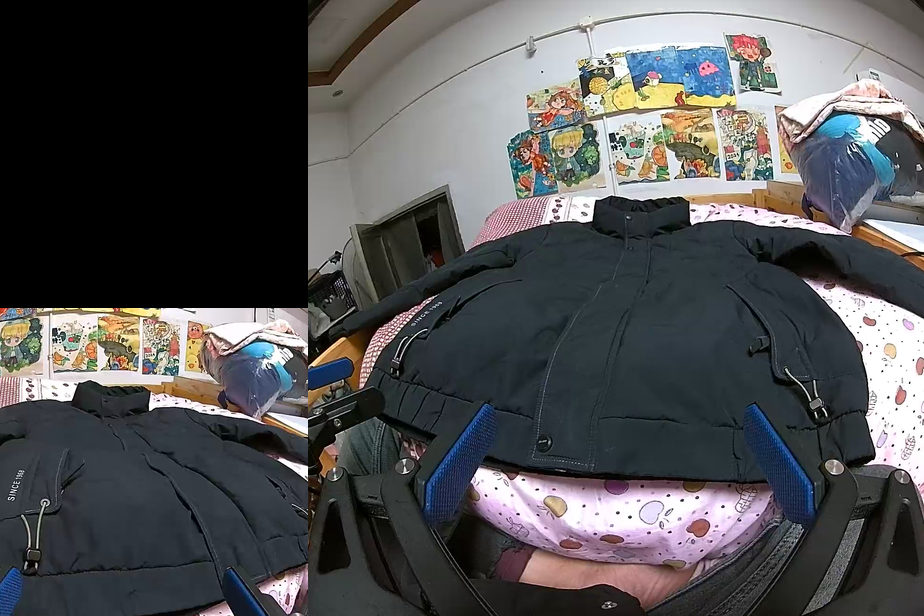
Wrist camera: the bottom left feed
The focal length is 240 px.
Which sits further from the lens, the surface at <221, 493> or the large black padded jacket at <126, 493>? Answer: surface at <221, 493>
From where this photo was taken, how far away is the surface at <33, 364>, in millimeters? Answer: 1123
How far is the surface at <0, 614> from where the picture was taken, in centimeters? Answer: 6.6
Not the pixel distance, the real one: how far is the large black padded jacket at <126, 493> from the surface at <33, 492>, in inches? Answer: 3.6
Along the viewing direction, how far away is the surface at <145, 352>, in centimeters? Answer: 136.3
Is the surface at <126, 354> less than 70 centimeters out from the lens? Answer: no
